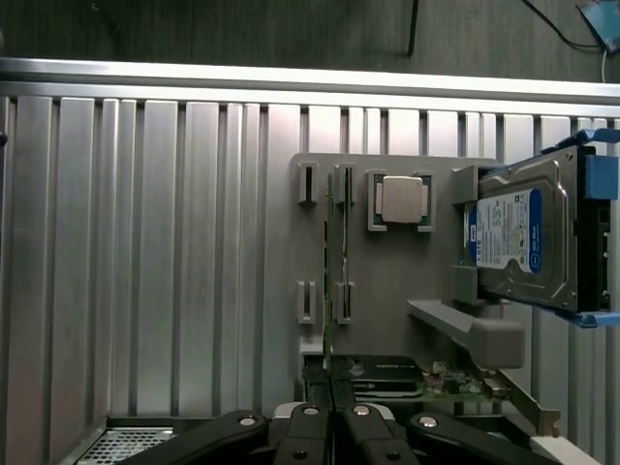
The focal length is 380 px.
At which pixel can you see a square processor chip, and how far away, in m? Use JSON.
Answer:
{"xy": [401, 201], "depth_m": 0.357}

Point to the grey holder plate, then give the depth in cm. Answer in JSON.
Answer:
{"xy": [407, 280], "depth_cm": 37.0}

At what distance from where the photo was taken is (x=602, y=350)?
0.389m

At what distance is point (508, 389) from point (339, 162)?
24.1 cm

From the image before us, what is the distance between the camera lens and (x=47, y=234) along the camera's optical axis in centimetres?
35.9

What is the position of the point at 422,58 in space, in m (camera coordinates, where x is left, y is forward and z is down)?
(-0.378, 1.261, -0.594)

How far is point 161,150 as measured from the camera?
366mm

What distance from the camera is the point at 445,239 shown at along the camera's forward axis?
373 millimetres

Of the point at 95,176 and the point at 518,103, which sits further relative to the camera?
the point at 518,103

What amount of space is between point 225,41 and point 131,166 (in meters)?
1.018

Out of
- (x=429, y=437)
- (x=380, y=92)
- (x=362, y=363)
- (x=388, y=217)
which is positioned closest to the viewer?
(x=429, y=437)

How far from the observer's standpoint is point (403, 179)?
1.173ft

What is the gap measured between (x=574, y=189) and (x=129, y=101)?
376 mm

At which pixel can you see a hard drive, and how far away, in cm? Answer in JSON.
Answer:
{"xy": [527, 237], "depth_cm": 27.0}

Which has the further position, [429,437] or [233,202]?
[233,202]

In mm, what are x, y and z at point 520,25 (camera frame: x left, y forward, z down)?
(-728, 1298, -728)

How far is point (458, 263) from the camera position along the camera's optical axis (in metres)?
0.374

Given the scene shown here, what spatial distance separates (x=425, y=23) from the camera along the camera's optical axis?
1.268 metres

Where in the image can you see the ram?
[329, 253]

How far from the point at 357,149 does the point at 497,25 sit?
126.2cm

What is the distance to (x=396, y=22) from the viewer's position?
1260 mm
